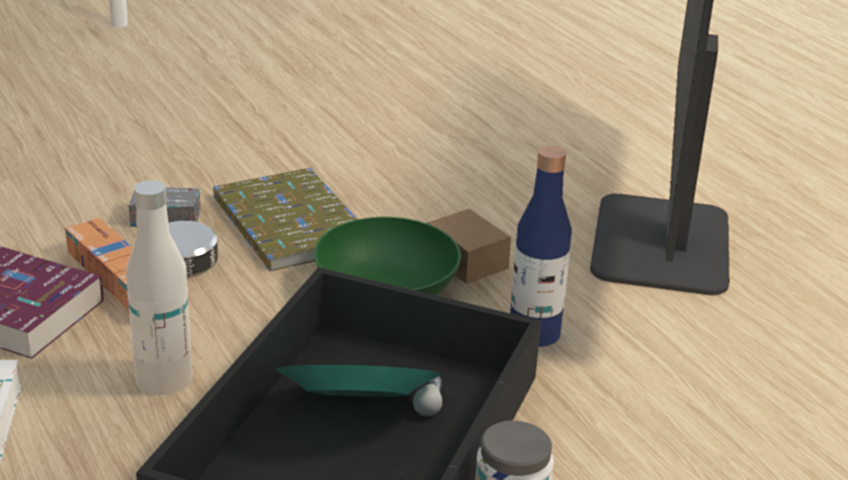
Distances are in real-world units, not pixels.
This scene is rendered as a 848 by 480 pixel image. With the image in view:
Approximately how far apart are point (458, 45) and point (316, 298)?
0.902 meters

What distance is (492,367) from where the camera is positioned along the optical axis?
1433mm

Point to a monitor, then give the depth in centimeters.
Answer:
(645, 218), 172.7 centimeters

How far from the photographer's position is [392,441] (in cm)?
132.3

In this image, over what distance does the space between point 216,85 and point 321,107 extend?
7.19 inches

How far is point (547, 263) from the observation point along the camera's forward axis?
1425 millimetres

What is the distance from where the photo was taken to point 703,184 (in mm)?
1839

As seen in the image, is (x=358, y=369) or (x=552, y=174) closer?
(x=358, y=369)

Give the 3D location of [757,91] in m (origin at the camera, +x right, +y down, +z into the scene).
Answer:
(0.540, -0.240, 2.127)

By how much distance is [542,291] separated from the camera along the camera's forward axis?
144.3 cm

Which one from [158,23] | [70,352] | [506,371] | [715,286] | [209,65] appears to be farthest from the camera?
[158,23]

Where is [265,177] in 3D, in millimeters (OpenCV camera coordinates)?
(-213, -84, 1769)

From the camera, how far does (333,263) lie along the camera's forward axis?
5.180 feet

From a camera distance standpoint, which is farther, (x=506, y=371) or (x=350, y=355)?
(x=350, y=355)

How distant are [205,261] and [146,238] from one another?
0.280 metres

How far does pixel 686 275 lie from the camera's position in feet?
5.273

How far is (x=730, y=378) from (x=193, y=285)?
630mm

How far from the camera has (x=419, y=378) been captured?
4.248ft
